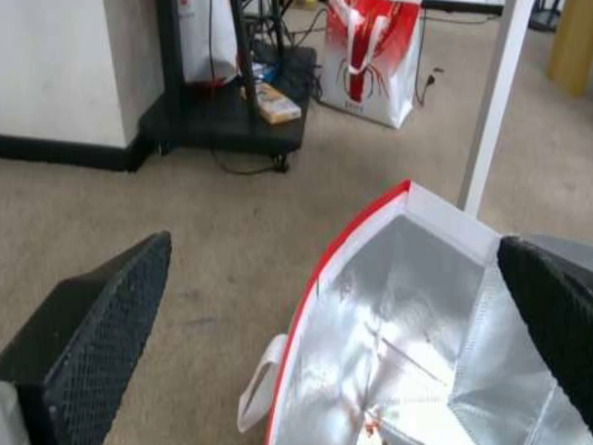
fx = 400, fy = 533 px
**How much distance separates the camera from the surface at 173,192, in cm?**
95

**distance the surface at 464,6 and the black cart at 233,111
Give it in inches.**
87

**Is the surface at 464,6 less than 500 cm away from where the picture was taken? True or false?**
True.

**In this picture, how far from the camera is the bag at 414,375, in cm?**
47

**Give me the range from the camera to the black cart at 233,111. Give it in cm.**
109

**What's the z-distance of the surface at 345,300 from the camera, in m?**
0.39

